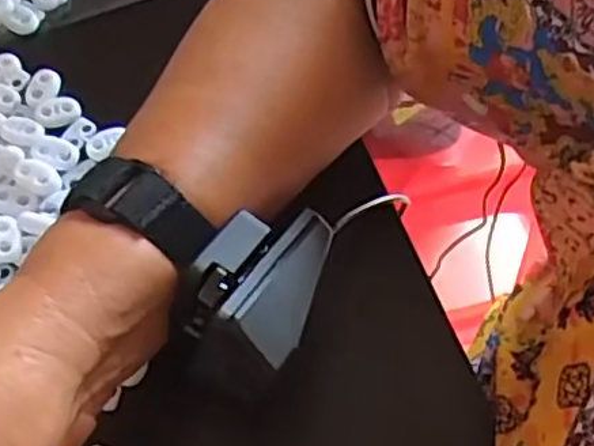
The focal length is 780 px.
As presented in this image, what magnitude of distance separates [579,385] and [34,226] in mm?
234

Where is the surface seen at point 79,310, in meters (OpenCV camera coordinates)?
(-0.065, 0.026, 0.232)

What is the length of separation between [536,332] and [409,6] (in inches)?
6.35

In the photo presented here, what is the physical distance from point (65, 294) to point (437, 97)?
165 millimetres

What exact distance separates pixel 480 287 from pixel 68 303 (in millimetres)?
734

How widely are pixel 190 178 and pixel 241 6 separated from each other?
82 mm

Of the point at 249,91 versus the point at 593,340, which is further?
the point at 249,91

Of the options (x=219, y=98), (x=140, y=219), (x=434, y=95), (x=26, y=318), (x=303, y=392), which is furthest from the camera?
(x=303, y=392)

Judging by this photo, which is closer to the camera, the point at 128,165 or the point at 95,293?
the point at 95,293

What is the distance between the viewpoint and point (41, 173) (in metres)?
0.36

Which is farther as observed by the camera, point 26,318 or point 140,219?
point 140,219

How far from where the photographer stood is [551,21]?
239 mm

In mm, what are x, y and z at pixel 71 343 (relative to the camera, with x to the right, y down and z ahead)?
(-67, 35, 228)

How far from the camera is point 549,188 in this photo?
317 millimetres

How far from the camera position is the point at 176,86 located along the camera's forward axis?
285 mm

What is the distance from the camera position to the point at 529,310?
36.4 centimetres

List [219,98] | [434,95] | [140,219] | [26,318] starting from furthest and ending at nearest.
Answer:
[434,95] → [219,98] → [140,219] → [26,318]

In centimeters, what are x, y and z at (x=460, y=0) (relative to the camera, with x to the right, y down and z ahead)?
(5.6, -7.6, 26.6)

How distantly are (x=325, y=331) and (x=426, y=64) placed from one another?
0.499 ft

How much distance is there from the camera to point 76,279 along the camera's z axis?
0.770 ft

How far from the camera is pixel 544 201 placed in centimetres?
32.7

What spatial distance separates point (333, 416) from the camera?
0.40 metres

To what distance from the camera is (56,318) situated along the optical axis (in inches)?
8.96
